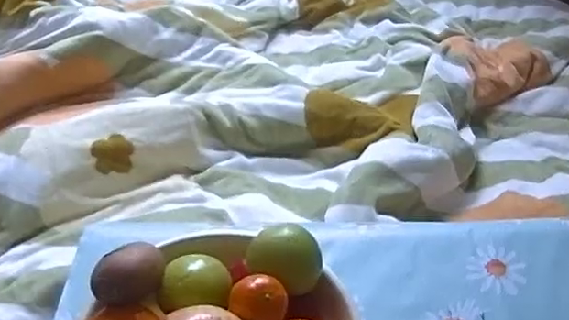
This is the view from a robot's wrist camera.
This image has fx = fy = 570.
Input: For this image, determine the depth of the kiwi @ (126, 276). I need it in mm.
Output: Approx. 360 mm.
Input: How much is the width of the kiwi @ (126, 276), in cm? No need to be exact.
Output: Approx. 4 cm.
